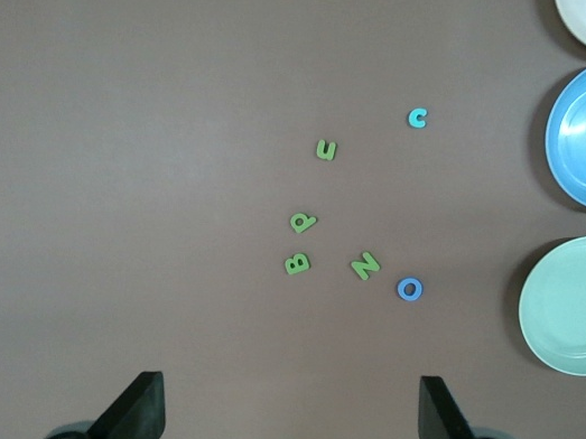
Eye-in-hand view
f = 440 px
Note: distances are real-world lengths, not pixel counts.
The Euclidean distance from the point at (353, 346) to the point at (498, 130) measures 362 millimeters.
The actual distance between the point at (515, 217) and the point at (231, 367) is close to 459 millimeters.
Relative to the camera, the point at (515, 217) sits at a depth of 583 millimeters.
